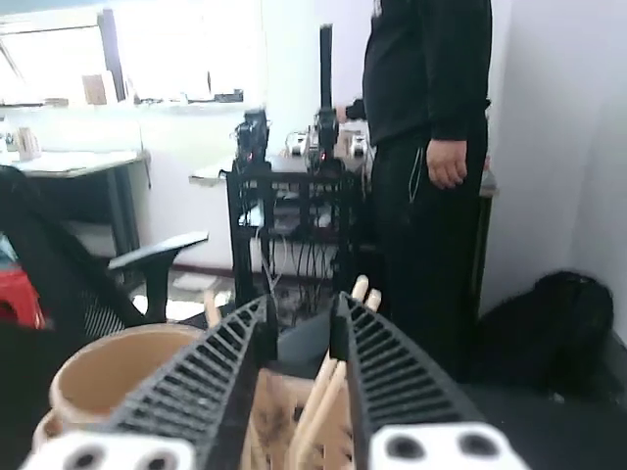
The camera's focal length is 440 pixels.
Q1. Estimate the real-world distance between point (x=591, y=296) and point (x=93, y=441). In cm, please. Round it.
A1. roughly 138 centimeters

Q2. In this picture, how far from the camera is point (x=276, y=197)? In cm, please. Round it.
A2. roughly 116 centimeters

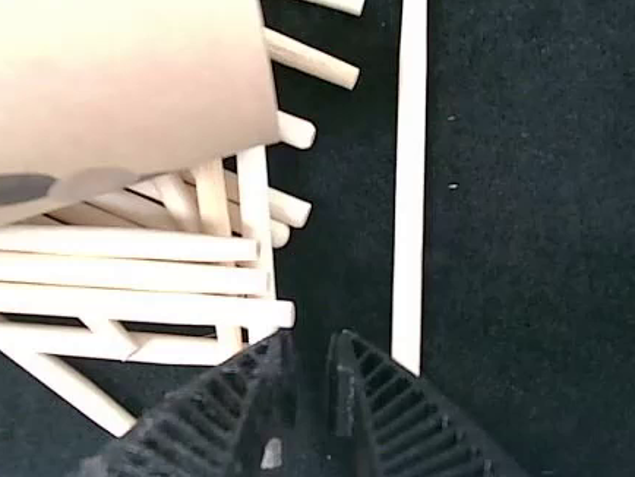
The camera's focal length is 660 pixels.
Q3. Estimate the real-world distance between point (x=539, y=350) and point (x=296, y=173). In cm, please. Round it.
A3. roughly 6 centimeters

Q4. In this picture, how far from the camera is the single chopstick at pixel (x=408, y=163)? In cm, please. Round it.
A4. roughly 14 centimeters

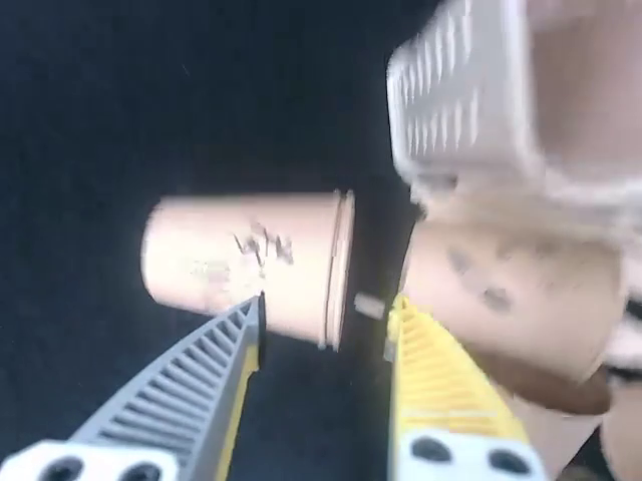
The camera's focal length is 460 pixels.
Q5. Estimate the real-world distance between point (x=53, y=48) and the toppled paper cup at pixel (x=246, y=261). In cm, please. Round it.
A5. roughly 16 centimeters

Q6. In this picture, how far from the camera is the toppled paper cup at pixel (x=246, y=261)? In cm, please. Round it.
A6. roughly 22 centimeters

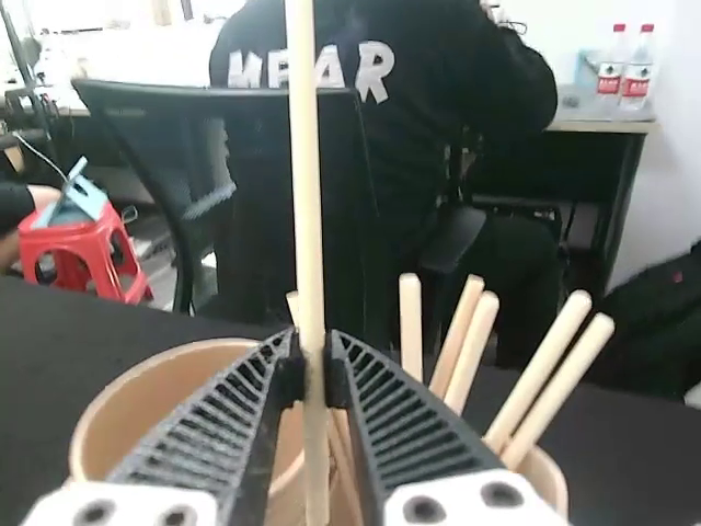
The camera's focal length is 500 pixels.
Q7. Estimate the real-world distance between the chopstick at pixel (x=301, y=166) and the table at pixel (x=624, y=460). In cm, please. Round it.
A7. roughly 30 centimeters

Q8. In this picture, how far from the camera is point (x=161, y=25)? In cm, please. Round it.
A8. roughly 209 centimeters

